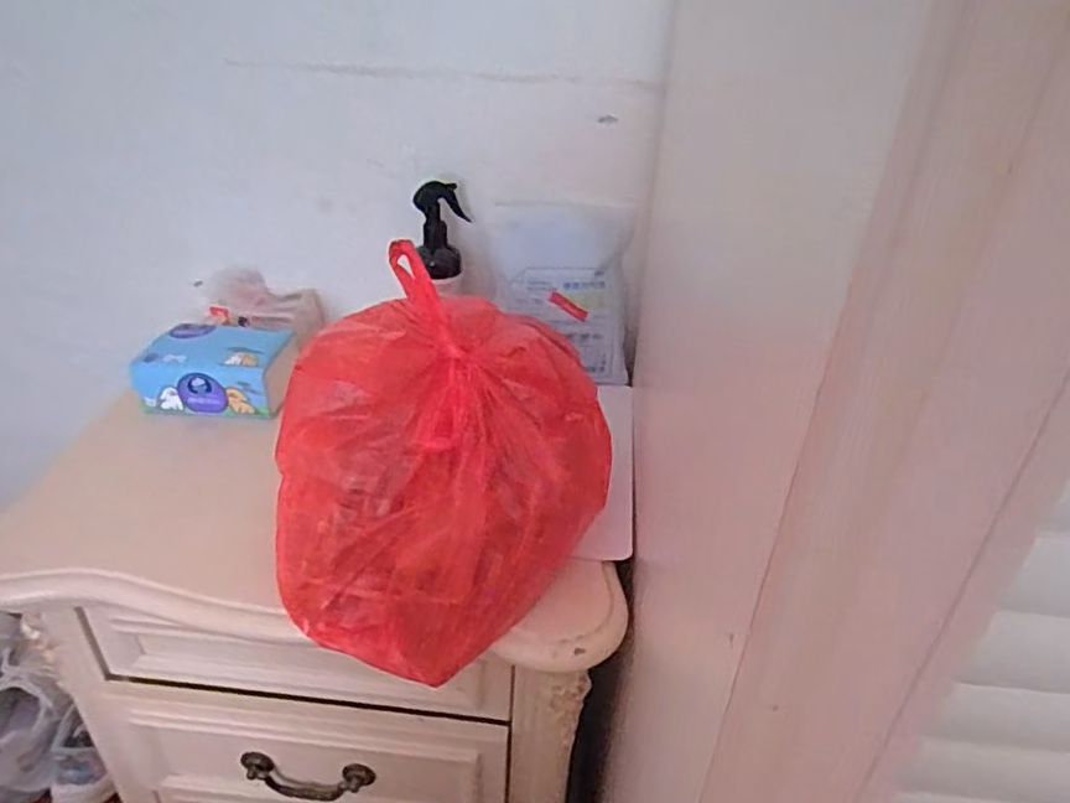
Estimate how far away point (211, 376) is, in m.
0.723
